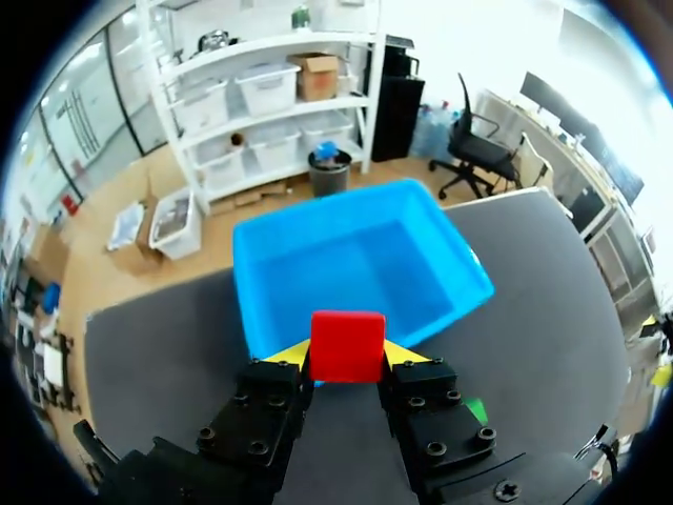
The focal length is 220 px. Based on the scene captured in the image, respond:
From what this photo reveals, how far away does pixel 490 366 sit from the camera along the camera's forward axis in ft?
0.69

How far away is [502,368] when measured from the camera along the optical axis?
0.21 metres

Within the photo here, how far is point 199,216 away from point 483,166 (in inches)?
69.98

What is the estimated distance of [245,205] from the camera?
1.29m

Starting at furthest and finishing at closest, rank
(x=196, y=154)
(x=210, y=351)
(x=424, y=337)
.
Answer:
(x=196, y=154)
(x=210, y=351)
(x=424, y=337)

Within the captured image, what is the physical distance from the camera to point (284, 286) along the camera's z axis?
0.25 meters

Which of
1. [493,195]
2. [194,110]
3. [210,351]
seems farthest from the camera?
[493,195]

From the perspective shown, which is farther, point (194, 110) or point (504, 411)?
point (194, 110)

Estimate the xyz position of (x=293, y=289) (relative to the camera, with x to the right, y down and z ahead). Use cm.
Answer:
(-6.0, 3.7, 25.1)

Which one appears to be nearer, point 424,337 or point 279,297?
point 424,337

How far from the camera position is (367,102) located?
1023mm

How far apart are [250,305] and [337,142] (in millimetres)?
1299

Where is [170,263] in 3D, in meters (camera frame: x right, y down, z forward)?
(-1.074, 0.037, 1.051)

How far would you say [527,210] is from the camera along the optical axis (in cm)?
37.2

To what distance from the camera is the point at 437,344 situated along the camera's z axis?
8.93 inches

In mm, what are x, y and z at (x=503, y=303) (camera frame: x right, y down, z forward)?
(225, 66, 256)

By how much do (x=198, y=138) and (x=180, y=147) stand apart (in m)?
0.12

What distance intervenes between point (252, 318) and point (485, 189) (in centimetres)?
188.1

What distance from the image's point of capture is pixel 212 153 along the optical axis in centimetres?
103.4

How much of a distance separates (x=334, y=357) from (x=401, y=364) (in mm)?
29

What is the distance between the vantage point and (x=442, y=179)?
1.51 m

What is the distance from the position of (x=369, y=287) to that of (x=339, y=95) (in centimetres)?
122.0
